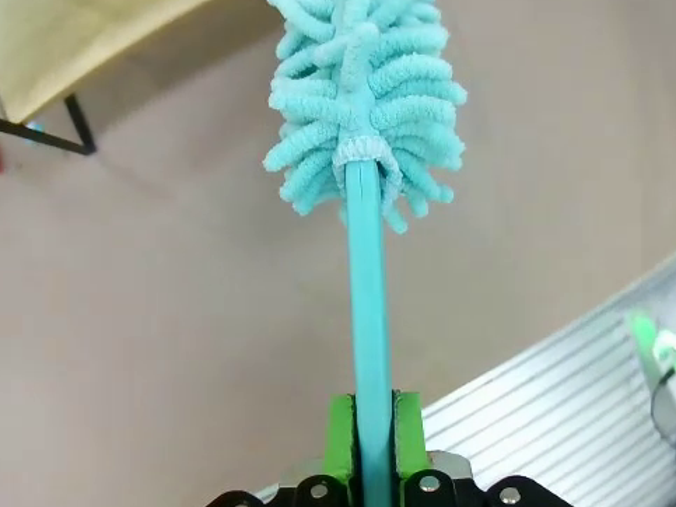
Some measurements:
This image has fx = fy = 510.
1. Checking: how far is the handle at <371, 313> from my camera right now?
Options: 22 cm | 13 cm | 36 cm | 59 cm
13 cm
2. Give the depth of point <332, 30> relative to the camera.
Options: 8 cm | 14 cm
14 cm
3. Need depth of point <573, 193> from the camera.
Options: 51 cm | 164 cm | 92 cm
51 cm
